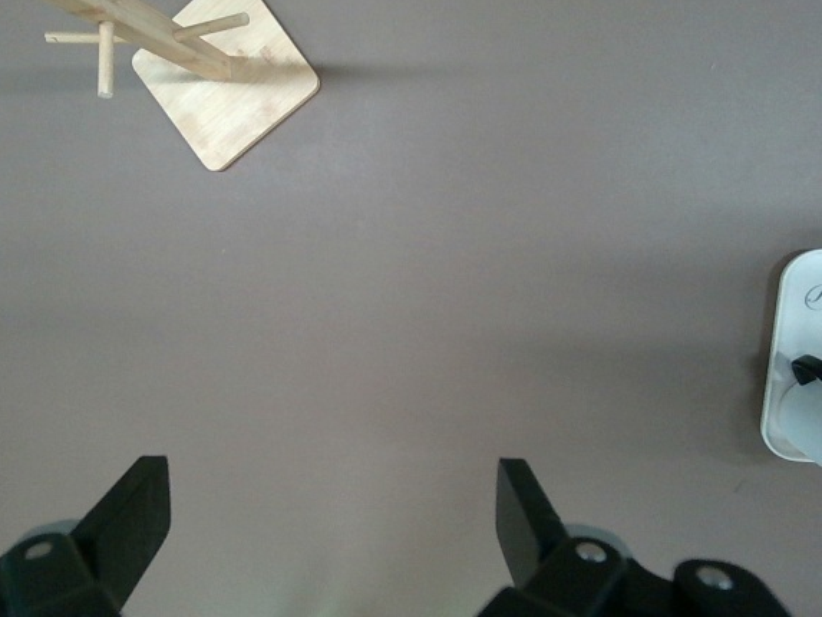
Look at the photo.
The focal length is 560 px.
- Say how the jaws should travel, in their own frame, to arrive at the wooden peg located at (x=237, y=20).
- 9.6 centimetres left, 24.6 centimetres up, 30.8 centimetres forward
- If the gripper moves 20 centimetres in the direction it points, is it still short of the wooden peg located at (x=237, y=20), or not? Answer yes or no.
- yes
